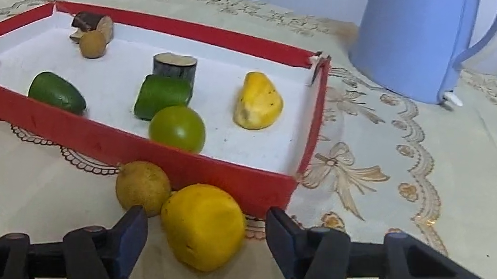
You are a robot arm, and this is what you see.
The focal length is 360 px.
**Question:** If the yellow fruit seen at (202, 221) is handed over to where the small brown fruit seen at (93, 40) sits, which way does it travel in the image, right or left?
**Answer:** left

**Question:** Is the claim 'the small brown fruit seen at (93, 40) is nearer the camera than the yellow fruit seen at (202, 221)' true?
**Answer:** no

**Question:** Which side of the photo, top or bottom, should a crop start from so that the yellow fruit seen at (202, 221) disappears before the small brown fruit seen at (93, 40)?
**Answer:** bottom

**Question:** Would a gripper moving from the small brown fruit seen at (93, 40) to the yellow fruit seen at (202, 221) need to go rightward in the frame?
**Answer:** yes

